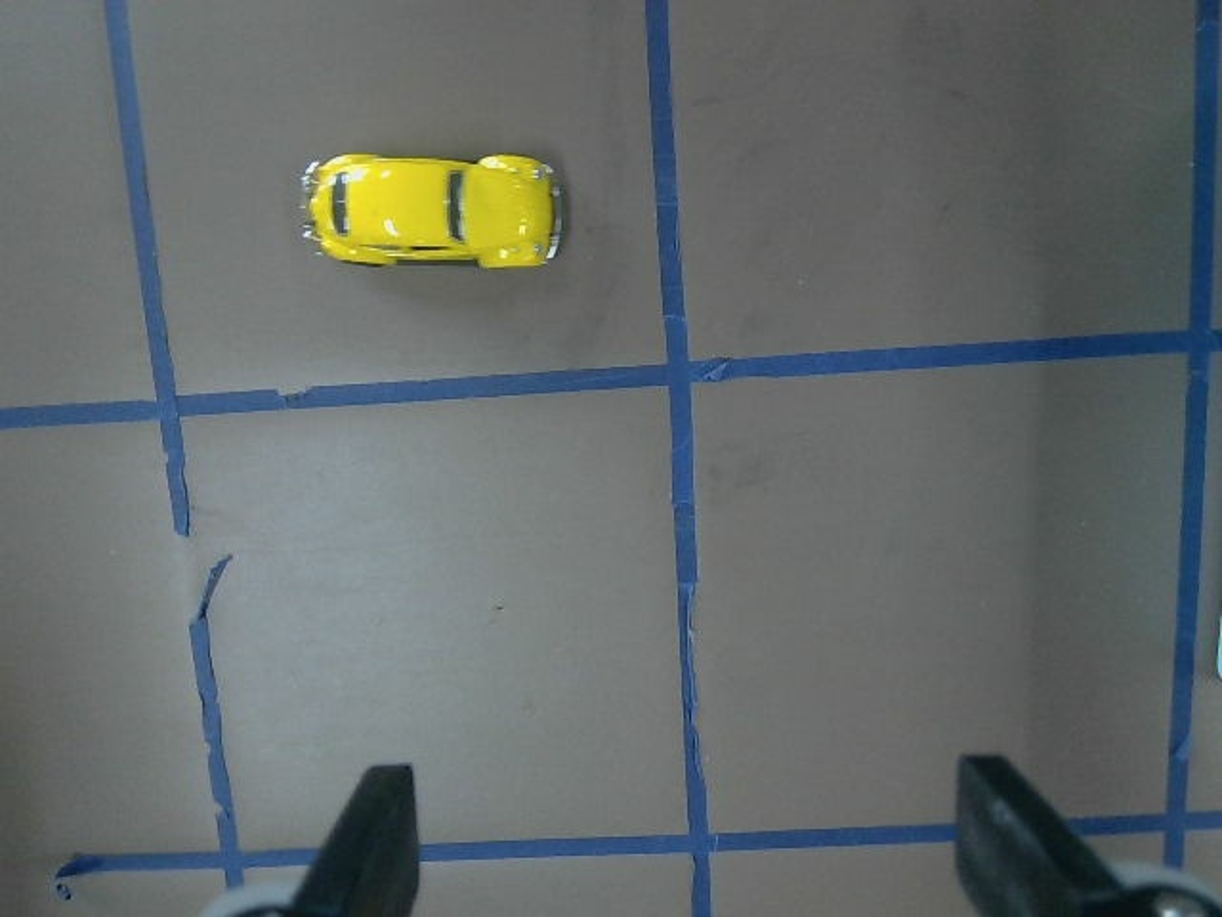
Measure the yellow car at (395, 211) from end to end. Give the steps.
Real size: about 11.4 cm
Edges: (304, 211), (560, 211)
Size in the image = 560 - 304 = 256 px
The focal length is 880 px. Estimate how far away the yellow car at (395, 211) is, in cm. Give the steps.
Distance = focal length * real size / size in the image = 880 * 11.4 / 256 = 39.2 cm
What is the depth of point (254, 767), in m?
0.458
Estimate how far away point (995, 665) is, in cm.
43.2
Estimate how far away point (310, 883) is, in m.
0.110
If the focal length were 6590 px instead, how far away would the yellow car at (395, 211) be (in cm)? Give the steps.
Distance = focal length * real size / size in the image = 6590 * 11.4 / 256 = 293.5 cm
